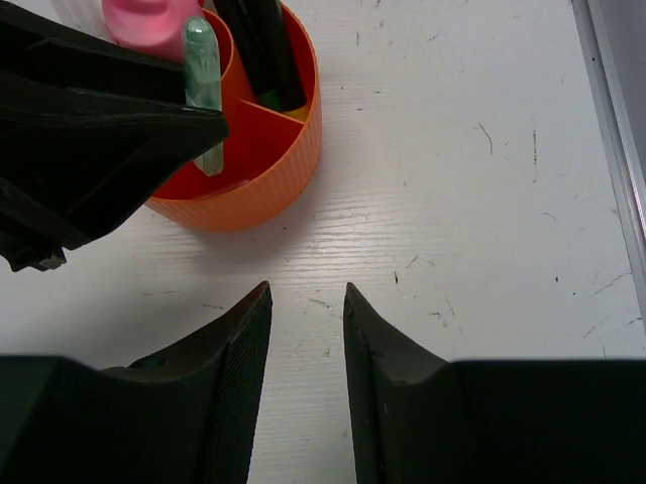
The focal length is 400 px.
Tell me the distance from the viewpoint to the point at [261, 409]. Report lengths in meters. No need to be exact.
About 0.28 m.
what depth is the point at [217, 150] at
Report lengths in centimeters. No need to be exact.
It's roughly 20 cm from the lens.
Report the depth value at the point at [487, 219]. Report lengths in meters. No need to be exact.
Looks like 0.30 m.
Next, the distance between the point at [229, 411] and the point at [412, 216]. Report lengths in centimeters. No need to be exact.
Looks like 24 cm.
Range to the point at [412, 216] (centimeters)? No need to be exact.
Somewhere near 30 cm.
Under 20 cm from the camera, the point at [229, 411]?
Yes
